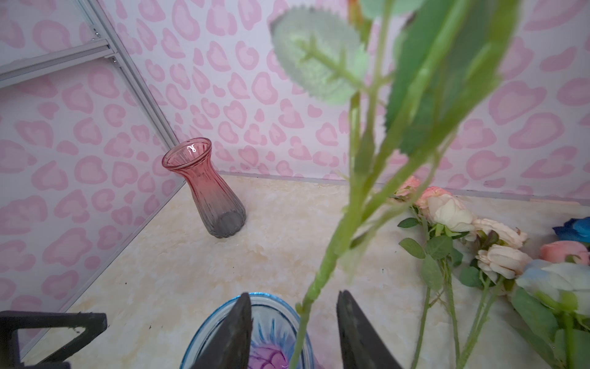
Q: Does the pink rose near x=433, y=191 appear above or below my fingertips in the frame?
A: above
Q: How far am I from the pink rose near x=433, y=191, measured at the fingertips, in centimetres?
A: 44.6
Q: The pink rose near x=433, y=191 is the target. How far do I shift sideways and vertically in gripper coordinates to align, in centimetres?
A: right 29.6, then down 11.6
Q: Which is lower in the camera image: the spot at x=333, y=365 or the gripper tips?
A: the spot at x=333, y=365
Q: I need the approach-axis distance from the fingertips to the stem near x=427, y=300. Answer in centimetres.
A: 15.8
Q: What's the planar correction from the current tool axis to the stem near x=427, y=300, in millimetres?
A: right 223, then down 222
